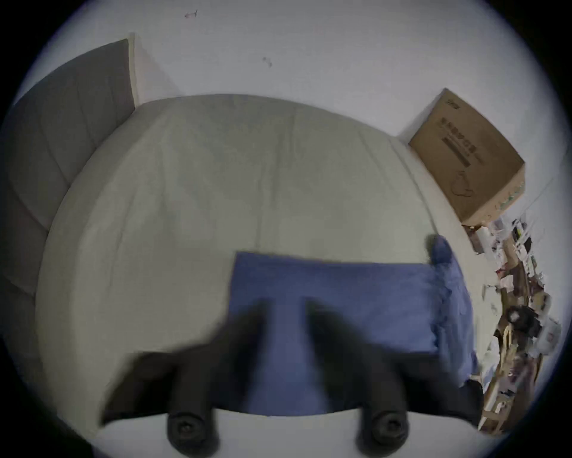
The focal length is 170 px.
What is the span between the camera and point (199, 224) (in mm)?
225

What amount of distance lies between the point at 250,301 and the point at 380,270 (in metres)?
0.216

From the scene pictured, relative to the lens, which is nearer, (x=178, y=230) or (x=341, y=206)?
(x=178, y=230)

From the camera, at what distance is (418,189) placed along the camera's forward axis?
47.0 centimetres

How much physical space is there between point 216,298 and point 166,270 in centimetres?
7.7

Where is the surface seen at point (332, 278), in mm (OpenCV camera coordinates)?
(65, 70, 229)

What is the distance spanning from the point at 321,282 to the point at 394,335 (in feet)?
0.537

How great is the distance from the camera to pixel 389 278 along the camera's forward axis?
255 mm

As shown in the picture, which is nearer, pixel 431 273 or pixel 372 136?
pixel 431 273

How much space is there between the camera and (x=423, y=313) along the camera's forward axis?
0.762 ft

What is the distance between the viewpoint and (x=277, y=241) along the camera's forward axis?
0.794 ft

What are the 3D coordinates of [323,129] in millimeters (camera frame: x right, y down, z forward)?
(123, -328, 482)

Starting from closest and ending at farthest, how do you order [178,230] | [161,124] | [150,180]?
[178,230] < [150,180] < [161,124]

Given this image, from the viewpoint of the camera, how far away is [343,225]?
289mm

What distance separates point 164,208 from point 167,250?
0.076 meters

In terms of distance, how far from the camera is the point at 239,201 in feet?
0.857

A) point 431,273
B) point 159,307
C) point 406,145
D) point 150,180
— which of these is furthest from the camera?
point 406,145

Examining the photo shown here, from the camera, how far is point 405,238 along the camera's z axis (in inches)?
12.56

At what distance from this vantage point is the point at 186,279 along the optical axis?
0.184 metres

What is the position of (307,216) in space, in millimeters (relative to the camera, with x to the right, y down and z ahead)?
(36, -23, 279)

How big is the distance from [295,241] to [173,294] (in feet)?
0.605

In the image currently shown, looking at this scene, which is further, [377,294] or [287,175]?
[287,175]

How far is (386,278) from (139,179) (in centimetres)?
48.7
